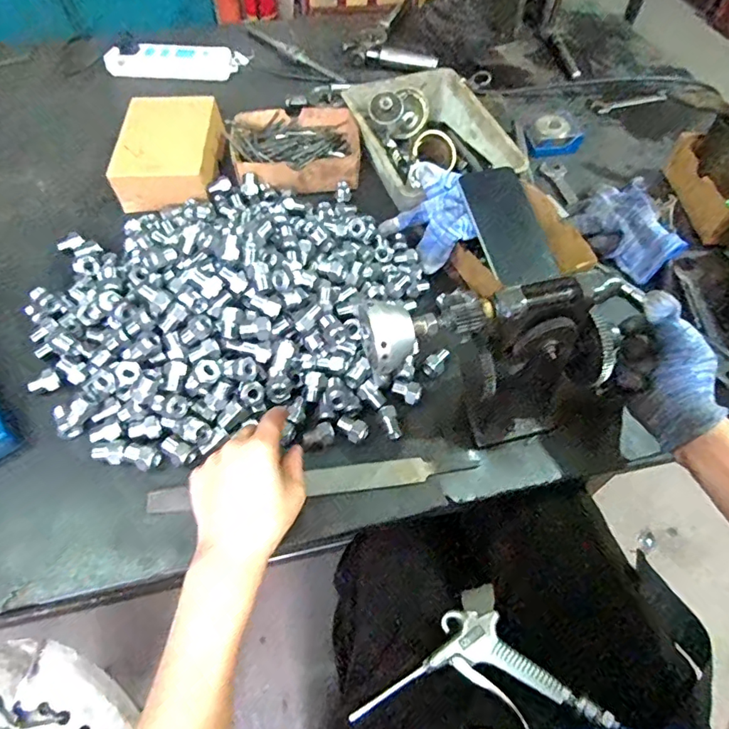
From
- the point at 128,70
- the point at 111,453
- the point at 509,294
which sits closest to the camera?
the point at 509,294

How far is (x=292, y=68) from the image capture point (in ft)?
2.850

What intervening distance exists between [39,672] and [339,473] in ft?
0.944

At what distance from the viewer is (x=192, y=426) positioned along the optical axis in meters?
0.464

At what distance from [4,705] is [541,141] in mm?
882

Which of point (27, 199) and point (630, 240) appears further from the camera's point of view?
point (27, 199)

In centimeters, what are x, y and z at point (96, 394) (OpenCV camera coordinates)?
(-25.7, 2.9, 48.0)

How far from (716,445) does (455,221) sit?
34.7 centimetres

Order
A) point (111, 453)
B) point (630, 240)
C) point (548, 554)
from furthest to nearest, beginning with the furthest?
point (630, 240) → point (548, 554) → point (111, 453)

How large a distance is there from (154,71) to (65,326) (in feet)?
1.784

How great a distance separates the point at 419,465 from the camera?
18.70 inches

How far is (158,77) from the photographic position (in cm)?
84.0

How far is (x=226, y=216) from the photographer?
2.034 ft

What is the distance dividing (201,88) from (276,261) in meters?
0.537

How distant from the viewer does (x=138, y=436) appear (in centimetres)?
47.3

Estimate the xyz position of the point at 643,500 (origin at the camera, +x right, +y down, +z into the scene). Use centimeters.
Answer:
(58.9, 28.7, 105.3)

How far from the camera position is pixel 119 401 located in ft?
1.601

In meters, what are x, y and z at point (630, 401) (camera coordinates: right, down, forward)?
(0.247, 0.034, 0.463)

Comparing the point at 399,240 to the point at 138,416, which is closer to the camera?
the point at 138,416

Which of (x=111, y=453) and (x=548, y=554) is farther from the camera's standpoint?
(x=548, y=554)

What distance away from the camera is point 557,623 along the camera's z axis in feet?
1.646

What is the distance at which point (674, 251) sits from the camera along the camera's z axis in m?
0.593

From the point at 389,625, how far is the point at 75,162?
2.540 ft
